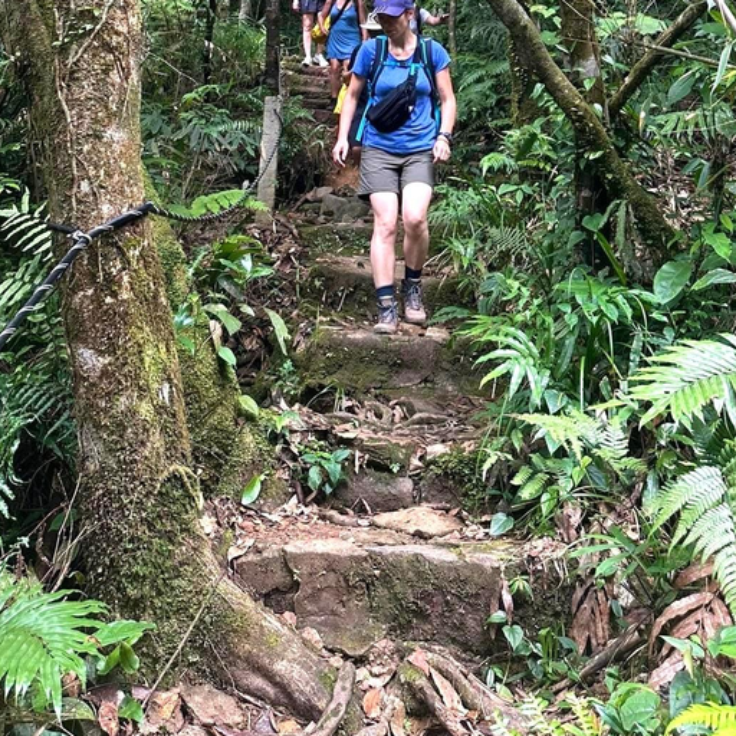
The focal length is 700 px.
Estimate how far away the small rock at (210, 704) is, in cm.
236.1
